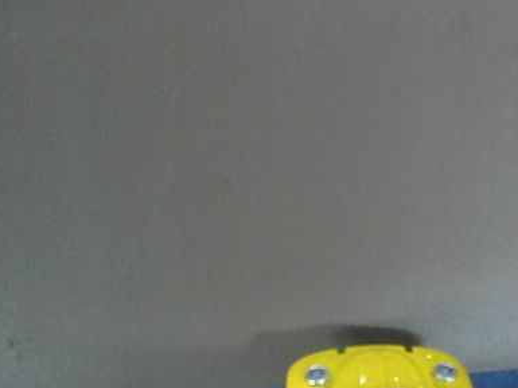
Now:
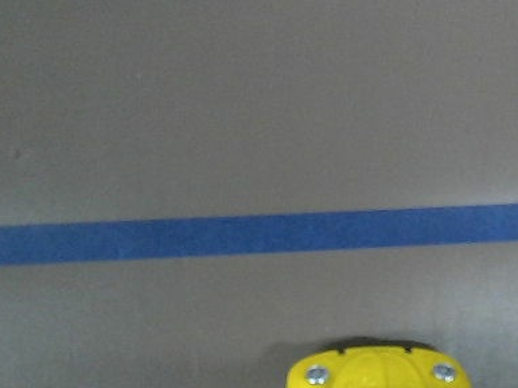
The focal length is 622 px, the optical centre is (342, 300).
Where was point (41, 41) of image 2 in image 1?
[31, 236]
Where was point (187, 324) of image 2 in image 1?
out of view
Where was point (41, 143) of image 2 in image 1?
[33, 329]
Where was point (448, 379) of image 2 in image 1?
moved
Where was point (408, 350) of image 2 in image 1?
moved
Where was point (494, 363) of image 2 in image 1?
out of view
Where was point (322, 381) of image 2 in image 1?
moved
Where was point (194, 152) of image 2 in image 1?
[178, 332]
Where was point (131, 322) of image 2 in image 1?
out of view
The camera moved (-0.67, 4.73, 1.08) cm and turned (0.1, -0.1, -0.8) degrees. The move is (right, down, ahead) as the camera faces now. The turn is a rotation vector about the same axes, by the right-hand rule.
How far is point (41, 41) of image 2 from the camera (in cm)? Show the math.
Match in image 1: (31, 236)
Lens distortion: small
Without the rotation = (31, 236) rotated by (-0.1, 0.1, 0.8) degrees = (33, 233)
Disparity in y = 233 - 41 = 192 px
Pixels from centre = 233 - 300 = -67 px
Depth = (focal length · move down - pixels from centre · move ahead) / disparity = (622 · 4.73 - (-67) · 1.08) / 192 = (2942.06 - (-72.36)) / 192 = 3014.42 / 192 = 15.7 cm
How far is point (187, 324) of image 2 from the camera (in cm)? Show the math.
Match in image 1: out of view, so can't triangulate
Depth by eye ≈ 16.8 cm
